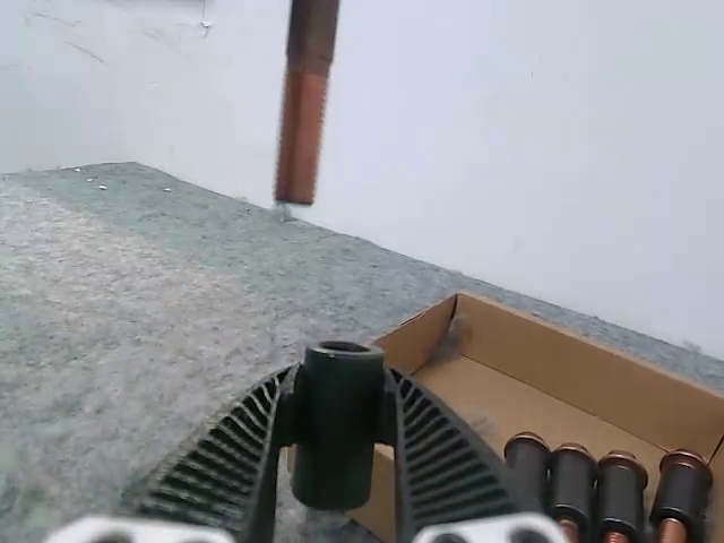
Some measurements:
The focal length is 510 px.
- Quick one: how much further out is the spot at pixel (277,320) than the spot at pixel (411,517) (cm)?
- The spot at pixel (277,320) sits 25.1 centimeters further back.
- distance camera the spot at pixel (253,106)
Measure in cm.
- It's about 52.2 centimeters away.
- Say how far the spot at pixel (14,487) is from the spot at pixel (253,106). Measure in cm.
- 41.7 centimeters
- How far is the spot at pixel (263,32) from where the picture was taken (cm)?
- Close to 49.1 centimeters.
